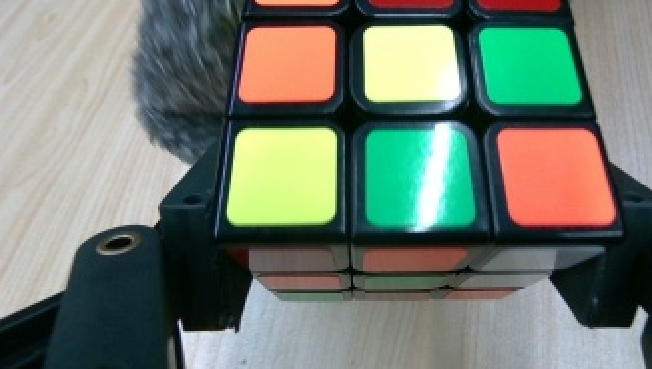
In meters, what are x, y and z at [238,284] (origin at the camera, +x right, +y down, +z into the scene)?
(-0.016, 0.018, 0.082)

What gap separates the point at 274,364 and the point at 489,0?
0.484 ft

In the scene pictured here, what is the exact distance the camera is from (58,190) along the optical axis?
240 millimetres

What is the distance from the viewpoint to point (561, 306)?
0.153 meters

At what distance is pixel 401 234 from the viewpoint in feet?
0.202

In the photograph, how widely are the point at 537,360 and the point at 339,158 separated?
0.127 meters

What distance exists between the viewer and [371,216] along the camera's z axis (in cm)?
6.3

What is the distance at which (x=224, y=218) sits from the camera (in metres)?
0.066

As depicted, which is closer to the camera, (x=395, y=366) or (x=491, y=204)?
(x=491, y=204)

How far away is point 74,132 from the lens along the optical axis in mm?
258

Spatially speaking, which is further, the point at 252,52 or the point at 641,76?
the point at 641,76

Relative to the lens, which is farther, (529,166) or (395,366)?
(395,366)

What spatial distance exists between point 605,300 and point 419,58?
5.2cm

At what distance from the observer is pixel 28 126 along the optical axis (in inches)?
10.65

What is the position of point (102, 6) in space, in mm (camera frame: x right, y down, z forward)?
(-160, -128, 318)

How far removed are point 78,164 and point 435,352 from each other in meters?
0.208

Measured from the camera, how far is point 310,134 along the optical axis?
0.223 ft

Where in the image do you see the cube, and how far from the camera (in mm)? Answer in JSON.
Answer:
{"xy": [411, 88], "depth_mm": 70}
